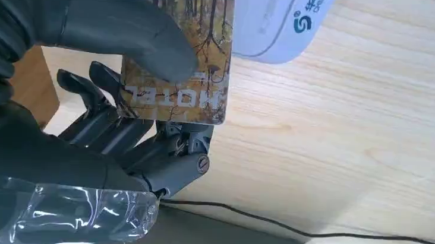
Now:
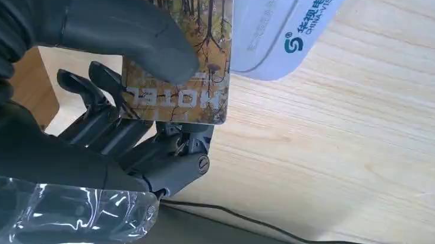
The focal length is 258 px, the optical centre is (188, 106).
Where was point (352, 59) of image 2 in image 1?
[350, 40]
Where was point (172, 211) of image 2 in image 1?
[172, 211]
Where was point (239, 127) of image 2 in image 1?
[241, 117]
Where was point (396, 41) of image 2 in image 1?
[391, 21]
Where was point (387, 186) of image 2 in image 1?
[386, 172]
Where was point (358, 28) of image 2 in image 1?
[355, 9]
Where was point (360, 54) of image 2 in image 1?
[357, 36]
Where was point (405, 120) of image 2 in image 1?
[402, 101]
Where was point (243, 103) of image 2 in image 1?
[246, 91]
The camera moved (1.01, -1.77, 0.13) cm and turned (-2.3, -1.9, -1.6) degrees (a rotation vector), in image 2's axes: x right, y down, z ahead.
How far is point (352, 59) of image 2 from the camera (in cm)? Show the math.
Same point in image 1: (350, 40)
Lens distortion: small
Without the rotation = (350, 40) rotated by (2.3, 1.9, 1.6) degrees = (366, 32)
Parallax in y = 32 - 59 = -27 px
Pixels from centre = 32 - 106 = -74 px
Depth = (focal length × move down - pixels from centre × move ahead) / parallax = (258 × (-1.77) - (-74) × 0.13) / (-27) = (-456.66 - (-9.62)) / (-27) = -447.04 / (-27) = 16.6 cm
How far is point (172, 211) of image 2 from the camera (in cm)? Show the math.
Same point in image 1: (172, 211)
Lens distortion: small
Without the rotation = (172, 211) rotated by (2.3, 1.9, 1.6) degrees = (178, 199)
Parallax in y = 199 - 211 = -12 px
Pixels from centre = 199 - 106 = 93 px
Depth = (focal length × move down - pixels from centre × move ahead) / parallax = (258 × (-1.77) - 93 × 0.13) / (-12) = (-456.66 - 12.09) / (-12) = -468.75 / (-12) = 39.1 cm
